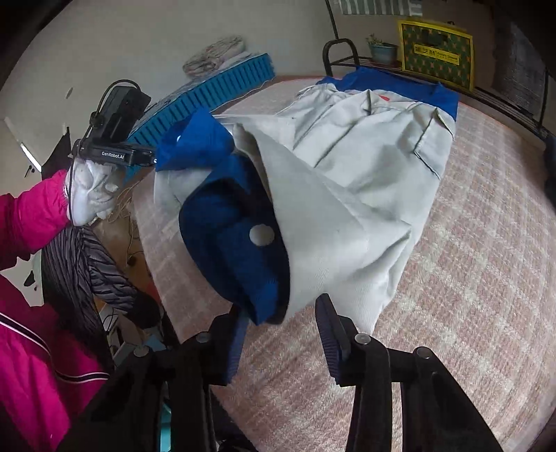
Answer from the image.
<question>Give the pixel coordinates of a blue slatted crate.</question>
<answer>x=215, y=87</answer>
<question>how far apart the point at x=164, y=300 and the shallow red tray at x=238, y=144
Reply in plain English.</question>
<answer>I don't see a shallow red tray.</answer>
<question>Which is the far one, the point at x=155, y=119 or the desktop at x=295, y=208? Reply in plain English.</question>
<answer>I don't see any desktop in this image.</answer>
<question>is the camera less than 0.51 metres away from the point at x=375, y=138</question>
<answer>Yes.</answer>
<question>Who's farther from the camera here, the garment at x=365, y=163 or the point at x=385, y=196? Reply in plain English.</question>
<answer>The more distant is the garment at x=365, y=163.</answer>
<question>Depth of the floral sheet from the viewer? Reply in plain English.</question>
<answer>I'd need a view that shows the floral sheet, and this one doesn't.</answer>
<question>Say which is more distant from the camera: the point at x=418, y=121 or the point at x=263, y=348. Reply in plain English.</question>
<answer>the point at x=418, y=121</answer>
